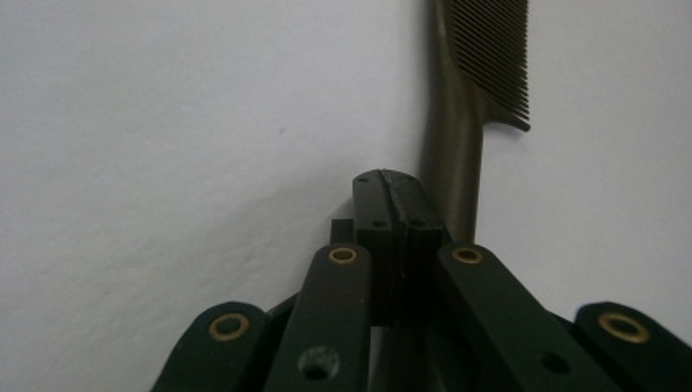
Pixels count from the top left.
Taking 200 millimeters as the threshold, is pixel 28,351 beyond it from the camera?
Nope.
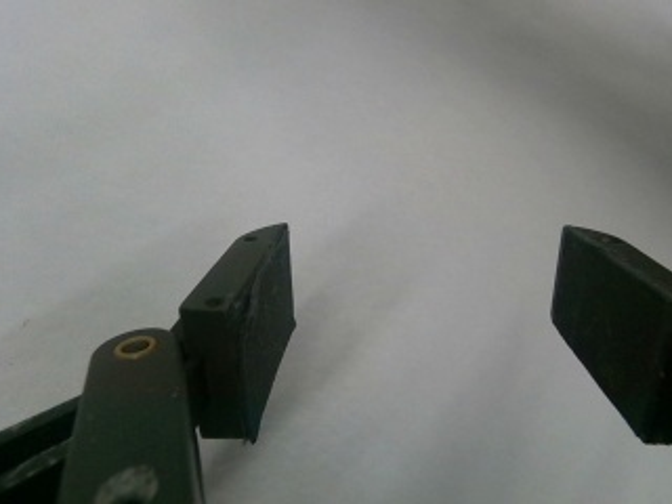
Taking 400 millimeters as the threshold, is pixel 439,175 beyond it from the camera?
Nope.
